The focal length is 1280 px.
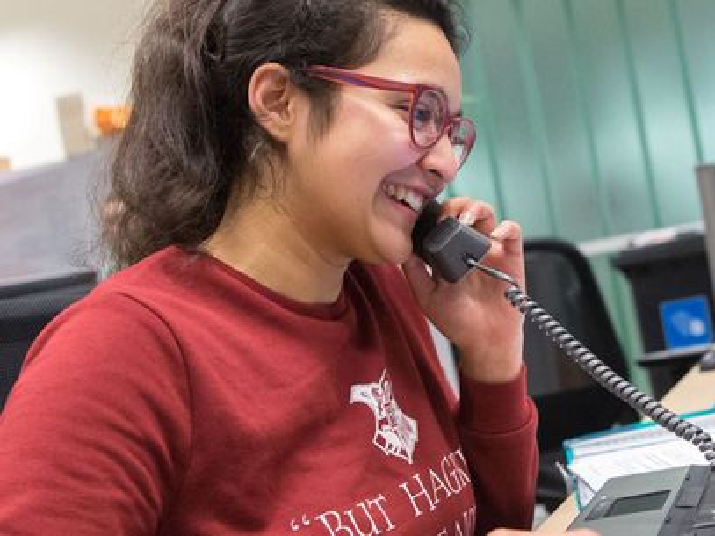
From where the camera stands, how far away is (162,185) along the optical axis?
41.8 inches

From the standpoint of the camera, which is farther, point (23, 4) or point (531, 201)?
point (23, 4)

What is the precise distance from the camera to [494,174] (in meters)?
4.93

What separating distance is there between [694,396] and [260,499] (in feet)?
3.12

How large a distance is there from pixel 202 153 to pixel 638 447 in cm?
48

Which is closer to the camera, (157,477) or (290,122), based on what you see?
(157,477)

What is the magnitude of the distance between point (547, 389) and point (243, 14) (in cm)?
168

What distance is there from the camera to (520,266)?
123cm

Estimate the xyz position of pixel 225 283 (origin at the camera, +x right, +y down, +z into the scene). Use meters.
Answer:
(-0.10, 0.01, 0.97)

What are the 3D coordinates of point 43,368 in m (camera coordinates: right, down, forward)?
(-0.19, 0.06, 0.82)

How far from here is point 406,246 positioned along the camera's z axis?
1.02 m

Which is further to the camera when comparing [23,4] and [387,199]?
[23,4]

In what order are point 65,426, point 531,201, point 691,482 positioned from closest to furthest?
point 65,426 → point 691,482 → point 531,201

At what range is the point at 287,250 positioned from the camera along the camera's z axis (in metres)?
1.02

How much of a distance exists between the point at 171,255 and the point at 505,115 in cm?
398

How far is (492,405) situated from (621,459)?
0.42ft

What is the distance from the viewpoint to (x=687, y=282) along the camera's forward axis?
3520 millimetres

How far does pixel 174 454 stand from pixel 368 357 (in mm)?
228

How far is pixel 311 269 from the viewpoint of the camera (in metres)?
1.03

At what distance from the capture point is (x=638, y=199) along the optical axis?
15.4ft

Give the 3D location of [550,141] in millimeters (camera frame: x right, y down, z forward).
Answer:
(738, -483, 4824)

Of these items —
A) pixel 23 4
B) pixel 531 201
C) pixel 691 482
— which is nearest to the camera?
pixel 691 482

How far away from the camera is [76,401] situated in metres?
0.79
